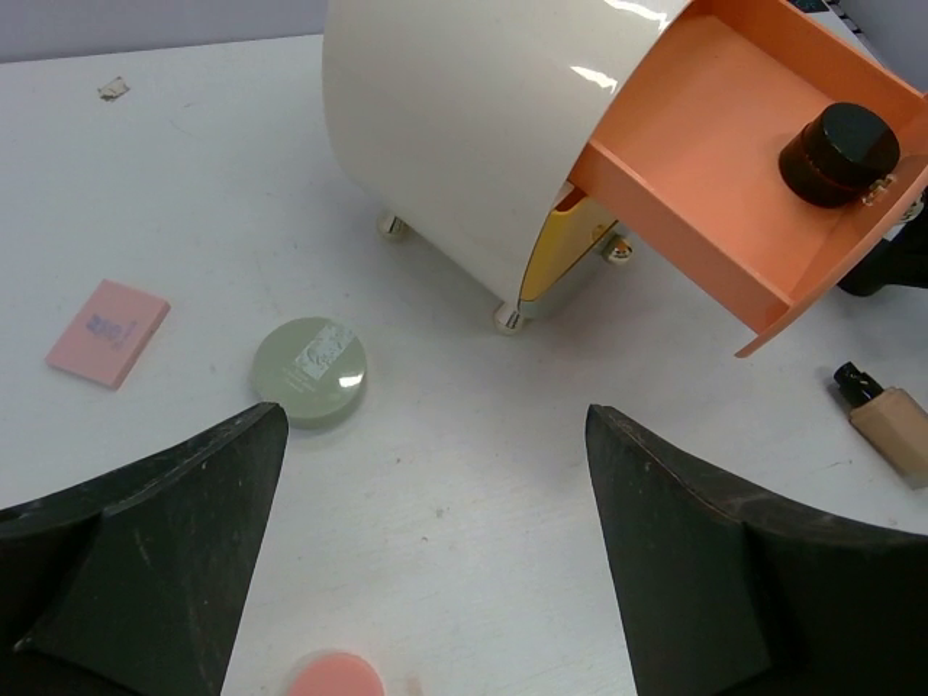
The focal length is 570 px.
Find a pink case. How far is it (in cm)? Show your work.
Position in the image: (105, 340)
Edge pixels: (80, 376), (135, 291)
Size in the image = sqrt((135 - 80)^2 + (376 - 291)^2) = 101 px
Physical size ≈ 7.2 cm
Depth = focal length * physical size / size in the image = 570 * 7.2 / 101 = 40.6 cm
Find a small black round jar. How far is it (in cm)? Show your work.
Position in the image: (846, 151)
Edge pixels: (809, 124), (869, 189)
Size in the image = sqrt((869 - 809)^2 + (189 - 124)^2) = 88 px
Physical size ≈ 4.5 cm
Depth = focal length * physical size / size in the image = 570 * 4.5 / 88 = 29.1 cm
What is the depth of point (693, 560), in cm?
8.2
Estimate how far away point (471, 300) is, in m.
0.455
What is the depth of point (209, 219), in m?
0.464
